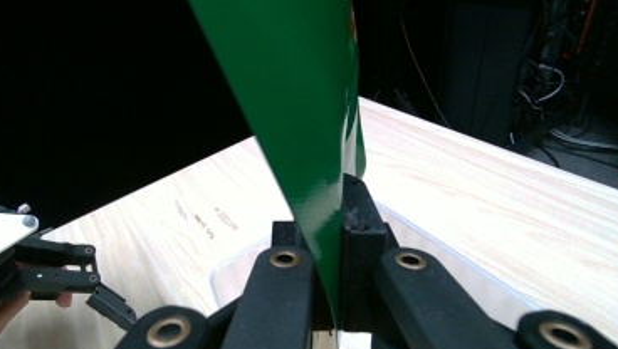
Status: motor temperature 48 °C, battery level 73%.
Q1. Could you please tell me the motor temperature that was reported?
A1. 48 °C

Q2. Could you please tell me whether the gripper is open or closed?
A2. Closed on a green item

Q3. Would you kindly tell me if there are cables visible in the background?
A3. Yes, there are some cables in the background on the right.

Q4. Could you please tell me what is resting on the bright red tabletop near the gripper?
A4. The tabletop isn't bright red; it is a pale, wood-grain surface, and a clear, shallow plastic item appears to be resting on it.

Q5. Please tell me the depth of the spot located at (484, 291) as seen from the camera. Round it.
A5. Approx. 21 cm

